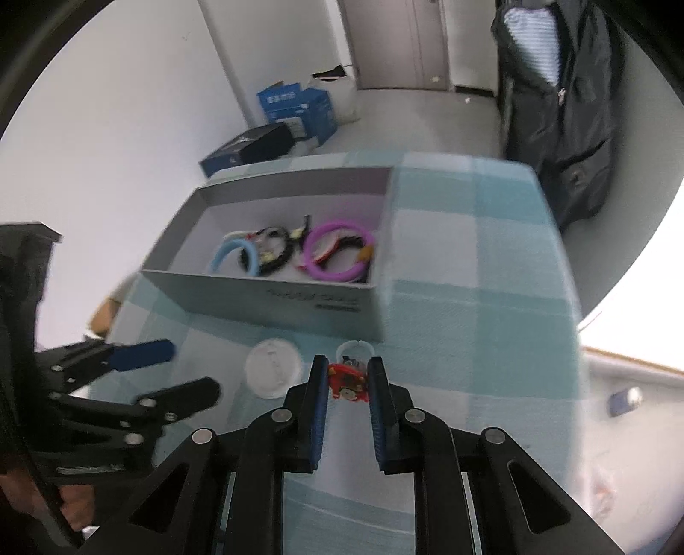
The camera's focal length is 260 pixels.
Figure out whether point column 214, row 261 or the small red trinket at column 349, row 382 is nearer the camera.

small red trinket at column 349, row 382

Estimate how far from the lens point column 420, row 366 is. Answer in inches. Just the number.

5.9

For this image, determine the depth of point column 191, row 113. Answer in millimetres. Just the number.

755

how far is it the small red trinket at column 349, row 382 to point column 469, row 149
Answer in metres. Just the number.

1.323

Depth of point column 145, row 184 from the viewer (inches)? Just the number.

27.7

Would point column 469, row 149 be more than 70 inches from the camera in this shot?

no

